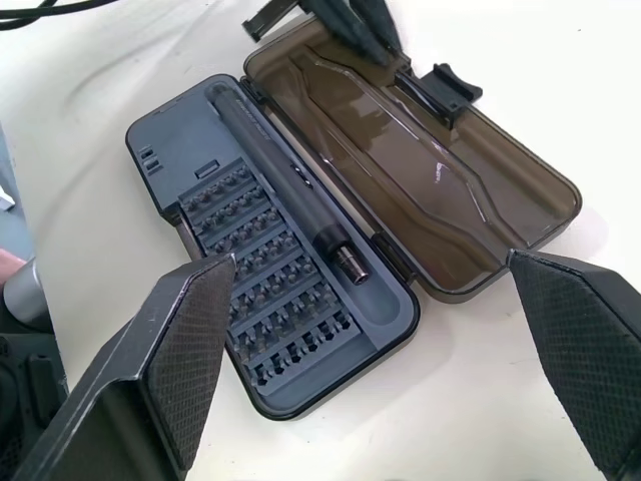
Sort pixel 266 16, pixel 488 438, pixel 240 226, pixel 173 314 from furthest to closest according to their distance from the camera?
pixel 266 16 → pixel 240 226 → pixel 488 438 → pixel 173 314

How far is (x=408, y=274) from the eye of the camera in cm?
17.8

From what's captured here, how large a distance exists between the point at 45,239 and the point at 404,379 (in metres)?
0.227

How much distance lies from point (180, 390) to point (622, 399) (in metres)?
0.071

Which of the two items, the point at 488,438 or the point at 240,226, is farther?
the point at 240,226

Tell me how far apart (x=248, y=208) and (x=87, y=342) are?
0.111m

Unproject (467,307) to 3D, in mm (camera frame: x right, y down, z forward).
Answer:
(66, 29, 171)

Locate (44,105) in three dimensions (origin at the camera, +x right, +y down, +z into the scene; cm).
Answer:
(-21.1, -10.5, 30.4)

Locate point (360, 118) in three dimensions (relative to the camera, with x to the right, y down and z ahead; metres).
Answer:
(0.025, -0.068, 0.223)

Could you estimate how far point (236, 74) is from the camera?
27.8cm

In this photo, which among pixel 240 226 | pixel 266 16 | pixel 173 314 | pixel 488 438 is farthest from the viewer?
pixel 266 16

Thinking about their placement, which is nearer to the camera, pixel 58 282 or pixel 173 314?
pixel 173 314

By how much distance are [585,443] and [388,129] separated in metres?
0.174

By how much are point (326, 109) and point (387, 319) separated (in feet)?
0.425

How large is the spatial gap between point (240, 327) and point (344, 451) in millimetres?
66

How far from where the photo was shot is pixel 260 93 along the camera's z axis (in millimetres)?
246

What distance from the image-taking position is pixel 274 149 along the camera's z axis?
0.212 metres

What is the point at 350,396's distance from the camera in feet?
0.542

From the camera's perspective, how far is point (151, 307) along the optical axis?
68 mm

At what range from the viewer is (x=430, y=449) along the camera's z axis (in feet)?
0.490

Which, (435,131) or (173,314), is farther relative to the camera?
(435,131)

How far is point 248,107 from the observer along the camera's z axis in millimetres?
233

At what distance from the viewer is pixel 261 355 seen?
16.7 cm
